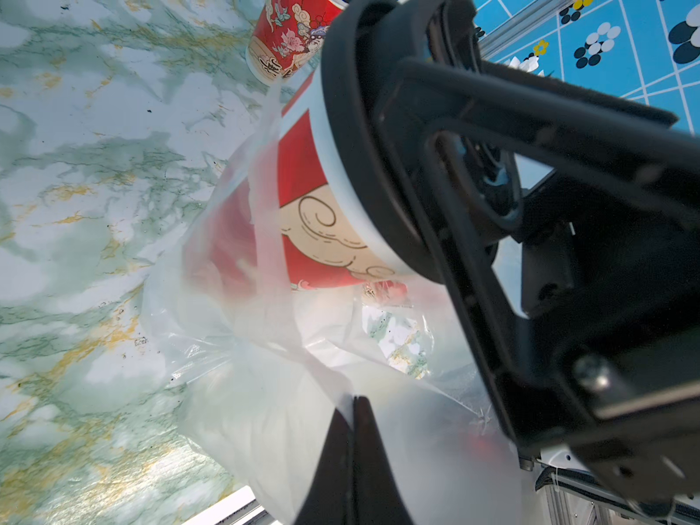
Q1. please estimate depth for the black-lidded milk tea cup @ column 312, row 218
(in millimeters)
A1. 104 mm.

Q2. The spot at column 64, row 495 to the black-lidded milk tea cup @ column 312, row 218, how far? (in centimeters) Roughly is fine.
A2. 30 cm.

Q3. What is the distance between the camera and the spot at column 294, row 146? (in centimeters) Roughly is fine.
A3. 10 cm.

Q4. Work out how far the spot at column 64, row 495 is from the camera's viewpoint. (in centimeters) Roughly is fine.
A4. 23 cm.

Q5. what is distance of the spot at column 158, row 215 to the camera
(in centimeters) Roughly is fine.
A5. 29 cm.

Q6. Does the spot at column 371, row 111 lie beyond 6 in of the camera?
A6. No.

